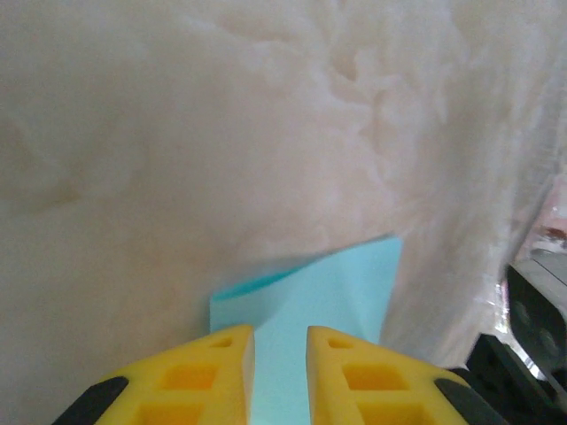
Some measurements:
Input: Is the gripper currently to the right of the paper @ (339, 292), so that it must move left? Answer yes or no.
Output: No.
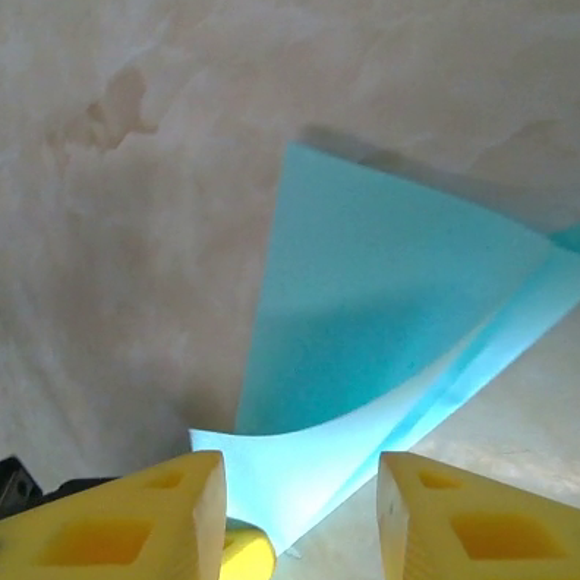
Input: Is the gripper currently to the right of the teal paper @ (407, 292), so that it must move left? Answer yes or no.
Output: No.
